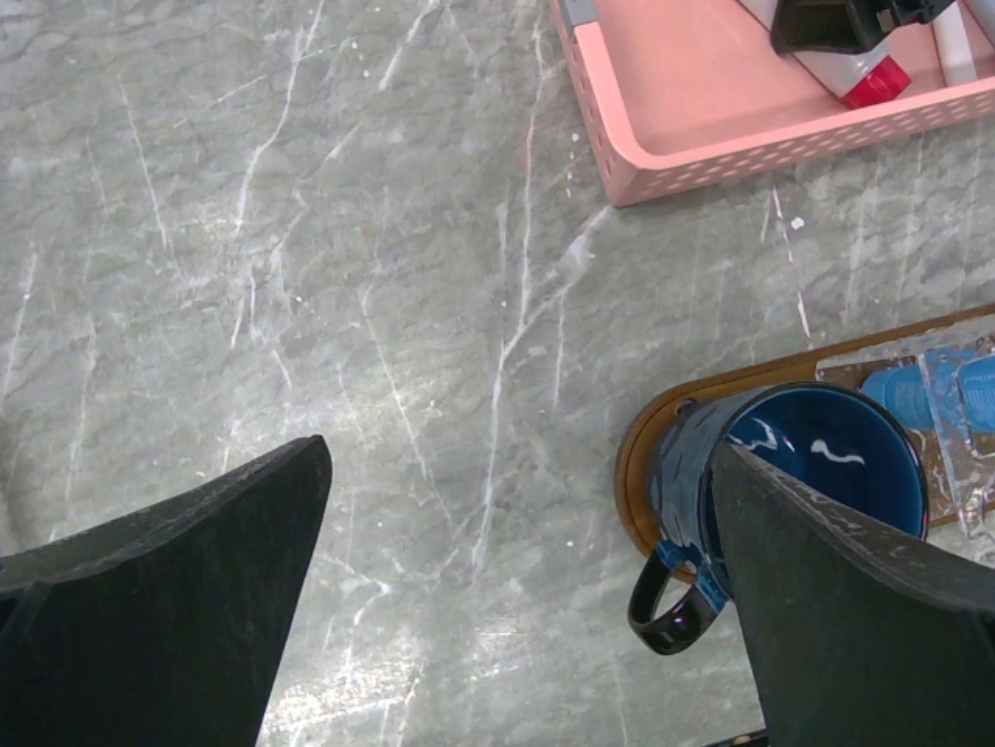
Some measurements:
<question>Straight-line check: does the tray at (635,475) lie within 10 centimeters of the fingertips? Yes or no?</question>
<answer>no</answer>
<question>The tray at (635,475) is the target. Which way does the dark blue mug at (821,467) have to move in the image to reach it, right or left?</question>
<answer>left</answer>
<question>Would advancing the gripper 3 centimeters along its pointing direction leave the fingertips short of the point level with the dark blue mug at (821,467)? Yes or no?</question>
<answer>yes</answer>
